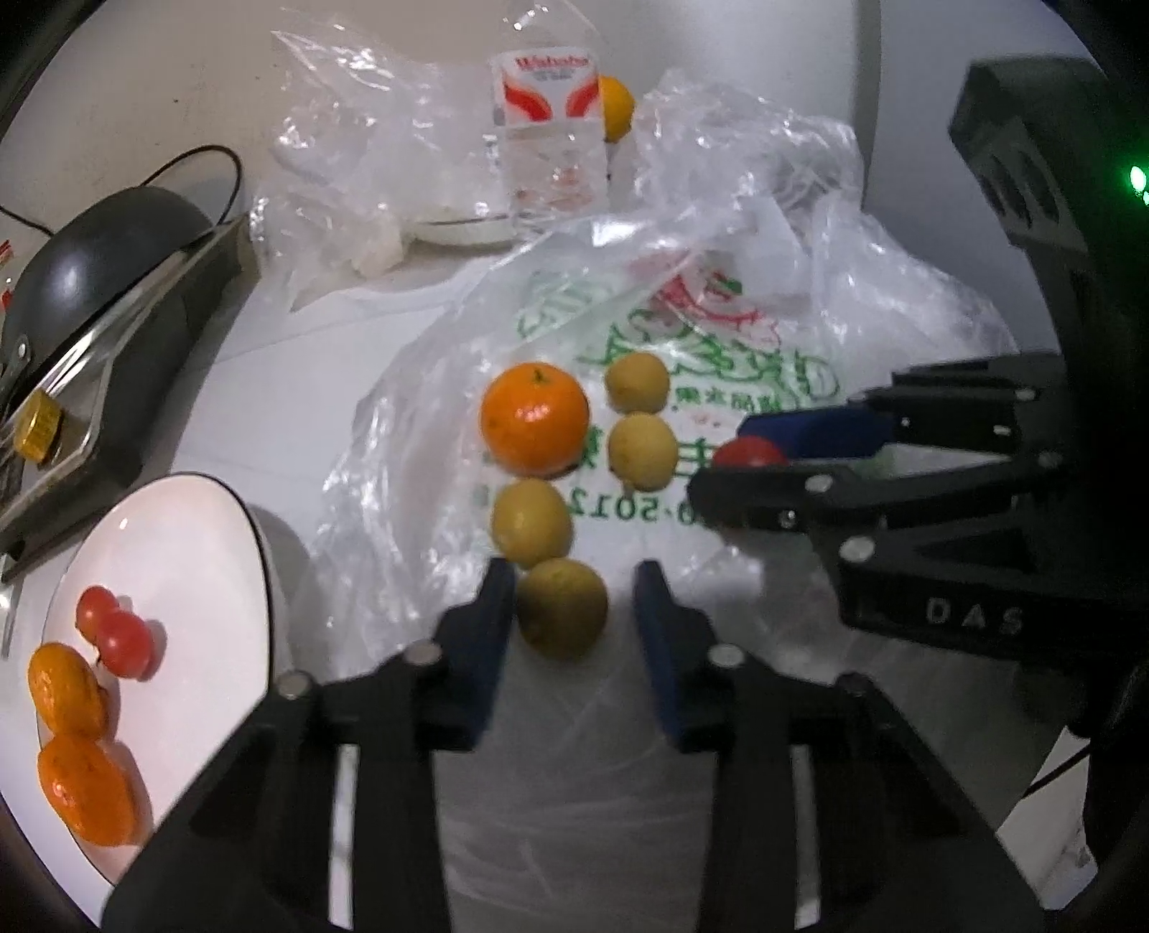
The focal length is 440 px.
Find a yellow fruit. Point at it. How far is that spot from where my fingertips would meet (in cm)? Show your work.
Where the fingertips would meet: pixel (570, 578), depth ~ 13.1 cm
Yellow fruit: pixel (532, 530), depth ~ 12.4 cm
Forward = object depth - fingertip depth = 12.4 - 13.1 = -0.7 cm
Right of the fingertips ~ -1.1 cm
Down from the fingertips ~ -1.6 cm
Straight-line distance = sqrt(forward**2 + right**2 + down**2) = sqrt((-0.7)**2 + (-1.1)**2 + (-1.6)**2) = 2.1 cm
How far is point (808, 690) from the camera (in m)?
0.06
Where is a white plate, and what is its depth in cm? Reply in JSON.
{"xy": [221, 620], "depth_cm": 11.5}
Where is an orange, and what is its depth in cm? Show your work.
Pixel: (536, 410)
Edges: (480, 419), (589, 419)
Apparent span = 589 - 480 = 109 px
True span ~ 3.8 cm
Distance = focal length * true span / apparent span = 440 * 3.8 / 109 = 15.3 cm
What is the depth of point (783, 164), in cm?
17.7
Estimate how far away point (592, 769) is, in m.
0.09
